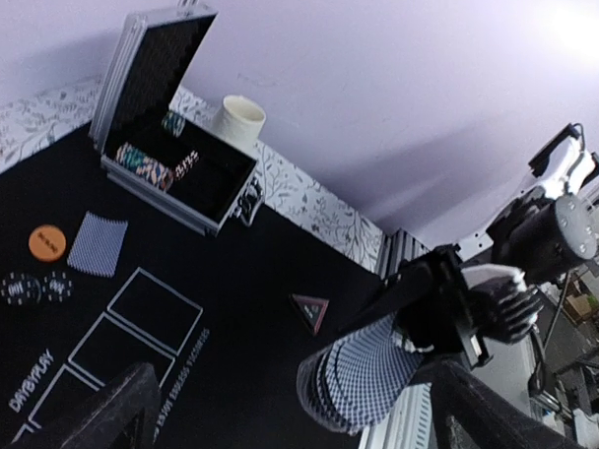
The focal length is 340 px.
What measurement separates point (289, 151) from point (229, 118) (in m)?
0.24

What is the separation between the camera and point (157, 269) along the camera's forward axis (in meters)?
0.39

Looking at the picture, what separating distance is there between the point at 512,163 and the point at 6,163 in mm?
930

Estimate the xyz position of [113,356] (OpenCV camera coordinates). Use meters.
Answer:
(-0.192, 0.139, 0.295)

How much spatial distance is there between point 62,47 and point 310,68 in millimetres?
506

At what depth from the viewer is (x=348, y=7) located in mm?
577

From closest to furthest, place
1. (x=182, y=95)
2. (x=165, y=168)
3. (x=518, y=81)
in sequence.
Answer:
(x=165, y=168) < (x=518, y=81) < (x=182, y=95)

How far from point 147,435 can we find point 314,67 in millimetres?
716

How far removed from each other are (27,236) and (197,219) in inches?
9.13

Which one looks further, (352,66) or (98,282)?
(352,66)

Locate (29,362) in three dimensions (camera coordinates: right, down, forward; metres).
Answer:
(-0.264, 0.138, 0.236)

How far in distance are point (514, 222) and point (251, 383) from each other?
1.097 feet

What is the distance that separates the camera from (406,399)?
0.46 metres

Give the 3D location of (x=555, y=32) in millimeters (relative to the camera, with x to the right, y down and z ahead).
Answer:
(513, -376, 458)

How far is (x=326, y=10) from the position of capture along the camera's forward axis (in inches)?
23.36

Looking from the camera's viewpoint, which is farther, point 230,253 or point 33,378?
point 230,253

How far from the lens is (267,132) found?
0.78m

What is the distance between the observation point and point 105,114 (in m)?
0.37

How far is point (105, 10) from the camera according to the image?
1.533 feet

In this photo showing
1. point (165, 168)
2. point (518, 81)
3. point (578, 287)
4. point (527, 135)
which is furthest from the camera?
point (578, 287)

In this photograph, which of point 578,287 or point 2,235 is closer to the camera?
point 2,235

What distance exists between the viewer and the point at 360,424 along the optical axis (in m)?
0.16

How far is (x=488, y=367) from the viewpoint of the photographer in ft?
2.03
